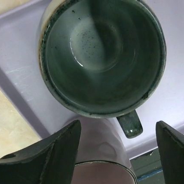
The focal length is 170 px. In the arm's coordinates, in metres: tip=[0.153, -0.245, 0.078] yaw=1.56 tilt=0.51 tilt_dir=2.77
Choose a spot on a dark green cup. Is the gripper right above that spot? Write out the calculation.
Dark green cup: at (102, 56)
Spot straight below the gripper: (118, 124)
Error right in the picture ≈ -0.006 m
Error up in the picture ≈ 0.053 m
Picture right, in the arm's axes = (cos(yaw), sin(yaw)) = (cos(1.56), sin(1.56)) = (0.011, 1.000)
Picture up, in the arm's axes = (-sin(yaw), cos(yaw)) = (-1.000, 0.011)
Move = error right · picture right + error up · picture up = -0.006 · (0.011, 1.000) + 0.053 · (-1.000, 0.011) = (-0.053, -0.005) m
New position = tip + move = (0.153, -0.245) + (-0.053, -0.005) = (0.100, -0.250) m
Distance to move = √((-0.053)² + (-0.005)²) = 0.053 m
Lined up (within 0.02 m)? 0.053 ≥ 0.02, so no
